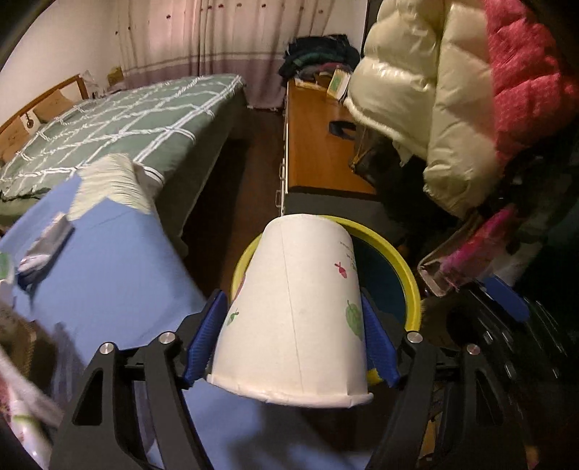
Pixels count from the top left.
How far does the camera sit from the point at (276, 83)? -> 219.0 centimetres
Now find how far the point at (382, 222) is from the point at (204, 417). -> 65.6 centimetres
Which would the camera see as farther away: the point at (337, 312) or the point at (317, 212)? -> the point at (317, 212)
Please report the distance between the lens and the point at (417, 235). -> 50.0 centimetres
